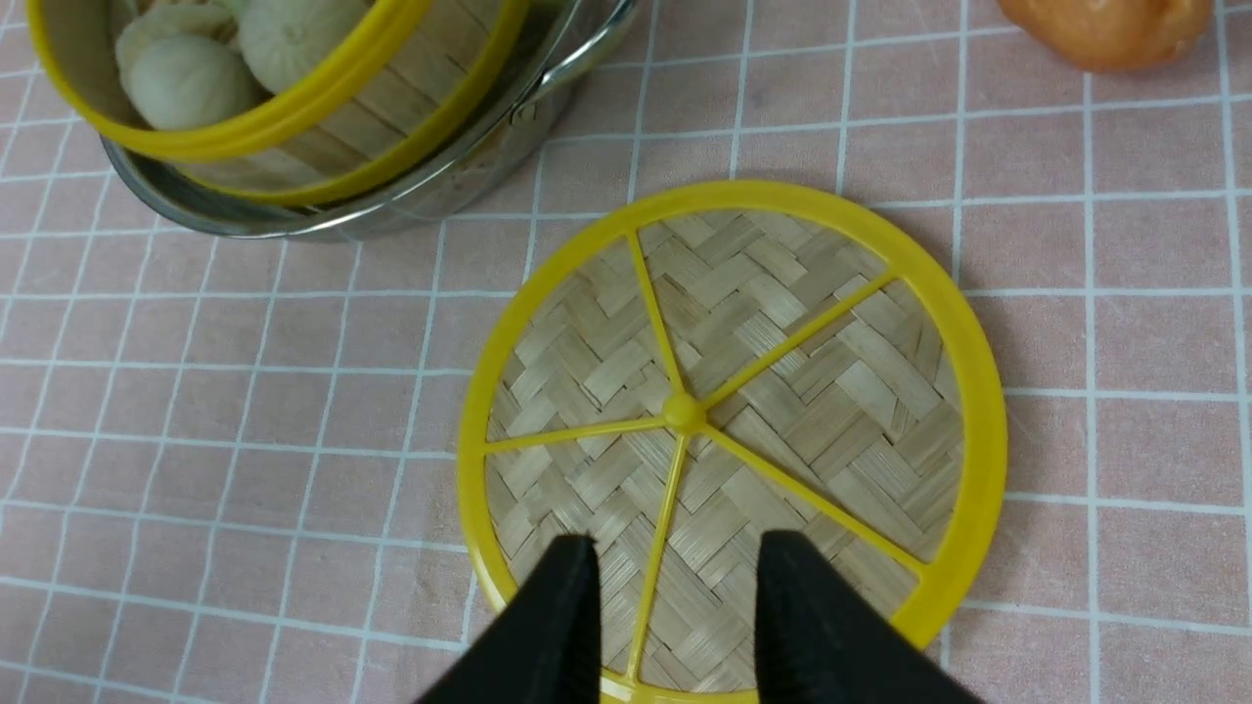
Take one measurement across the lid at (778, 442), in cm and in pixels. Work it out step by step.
True span ~ 22.4 cm
Opposite edges: (459, 442), (1007, 442)
Span in the image = 1007 - 459 = 548 px
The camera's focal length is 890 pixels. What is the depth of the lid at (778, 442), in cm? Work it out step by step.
Depth = focal length * true span / span in the image = 890 * 22.4 / 548 = 36.4 cm
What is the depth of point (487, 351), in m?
0.400
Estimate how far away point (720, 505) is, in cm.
33.5
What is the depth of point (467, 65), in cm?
36.5
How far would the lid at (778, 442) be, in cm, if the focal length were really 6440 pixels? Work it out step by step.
Depth = focal length * true span / span in the image = 6440 * 22.4 / 548 = 263.2 cm
